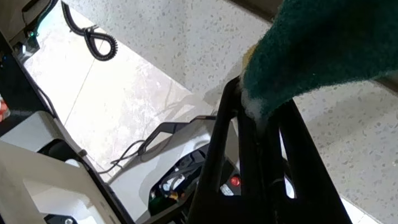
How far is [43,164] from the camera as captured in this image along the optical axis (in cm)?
37.1

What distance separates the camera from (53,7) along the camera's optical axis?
1.730 m

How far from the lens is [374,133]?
29.6 centimetres

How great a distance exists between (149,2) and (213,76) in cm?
11.7

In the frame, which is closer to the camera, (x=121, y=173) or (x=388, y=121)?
(x=388, y=121)

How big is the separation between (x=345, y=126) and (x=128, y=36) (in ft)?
0.846

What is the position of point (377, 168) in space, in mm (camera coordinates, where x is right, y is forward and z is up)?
(151, 296, -48)

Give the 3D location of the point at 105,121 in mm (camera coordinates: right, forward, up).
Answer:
(-396, 1548, -42)

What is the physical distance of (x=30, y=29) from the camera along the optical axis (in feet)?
5.812

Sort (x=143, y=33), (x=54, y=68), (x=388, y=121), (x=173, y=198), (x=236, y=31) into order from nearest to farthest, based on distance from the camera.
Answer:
(x=388, y=121) < (x=236, y=31) < (x=143, y=33) < (x=173, y=198) < (x=54, y=68)

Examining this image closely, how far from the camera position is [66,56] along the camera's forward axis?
1677mm

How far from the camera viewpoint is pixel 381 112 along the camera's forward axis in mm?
293

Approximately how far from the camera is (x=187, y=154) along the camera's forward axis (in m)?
1.151

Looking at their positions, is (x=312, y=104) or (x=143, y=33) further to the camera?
(x=143, y=33)

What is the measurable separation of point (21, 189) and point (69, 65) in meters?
1.477

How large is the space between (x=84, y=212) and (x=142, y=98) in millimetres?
1038

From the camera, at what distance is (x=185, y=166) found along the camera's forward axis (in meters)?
1.153
